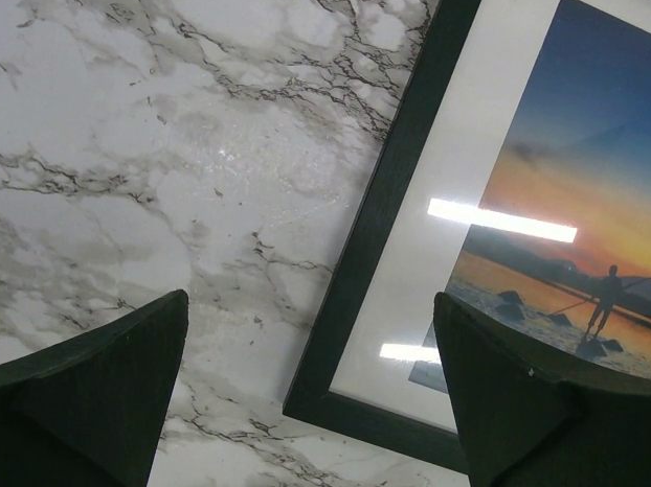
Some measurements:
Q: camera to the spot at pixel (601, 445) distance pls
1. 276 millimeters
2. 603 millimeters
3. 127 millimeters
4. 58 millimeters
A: 4. 58 millimeters
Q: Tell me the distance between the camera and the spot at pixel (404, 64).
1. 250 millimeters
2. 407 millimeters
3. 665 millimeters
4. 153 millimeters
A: 1. 250 millimeters
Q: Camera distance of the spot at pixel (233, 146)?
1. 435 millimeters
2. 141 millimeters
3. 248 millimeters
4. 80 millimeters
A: 3. 248 millimeters
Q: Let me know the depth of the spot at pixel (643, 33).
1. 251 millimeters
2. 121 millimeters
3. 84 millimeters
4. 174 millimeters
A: 1. 251 millimeters
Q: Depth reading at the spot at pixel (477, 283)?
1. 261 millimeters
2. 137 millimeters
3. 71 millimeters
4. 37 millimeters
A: 1. 261 millimeters
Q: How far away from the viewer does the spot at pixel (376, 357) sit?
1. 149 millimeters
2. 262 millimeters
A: 2. 262 millimeters
